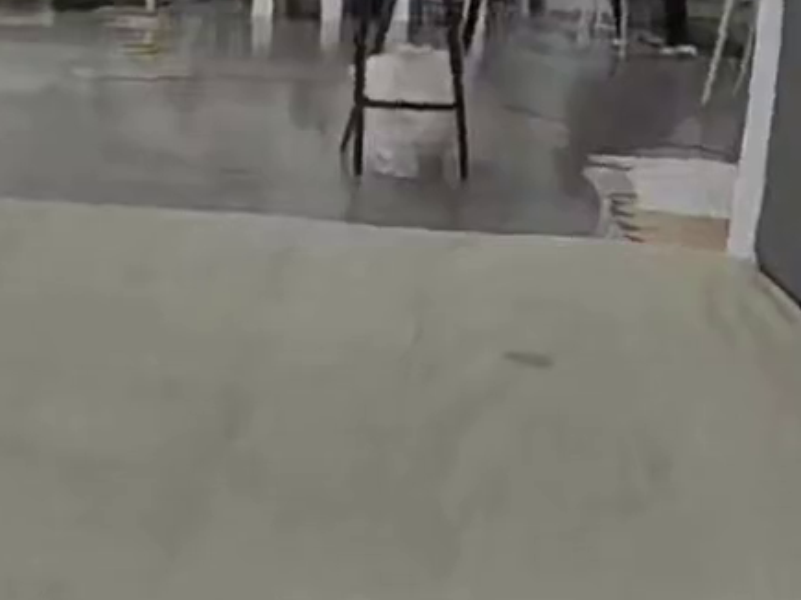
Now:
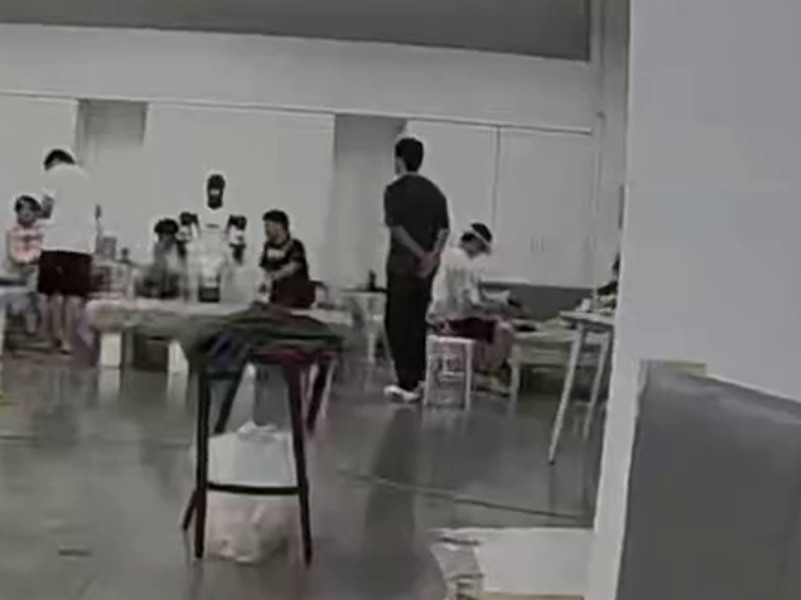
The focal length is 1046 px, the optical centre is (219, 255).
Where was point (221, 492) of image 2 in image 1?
[379, 108]
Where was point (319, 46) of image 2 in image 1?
out of view
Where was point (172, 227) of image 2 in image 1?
out of view
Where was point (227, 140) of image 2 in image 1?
out of view
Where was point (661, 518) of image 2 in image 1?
out of view
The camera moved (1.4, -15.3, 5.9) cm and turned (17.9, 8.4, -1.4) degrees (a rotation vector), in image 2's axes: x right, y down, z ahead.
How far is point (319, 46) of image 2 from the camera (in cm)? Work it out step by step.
In image 1: out of view, so can't triangulate
Estimated depth ≈ 896.3 cm
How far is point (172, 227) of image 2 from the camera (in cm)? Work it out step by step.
In image 1: out of view, so can't triangulate
Estimated depth ≈ 877.8 cm
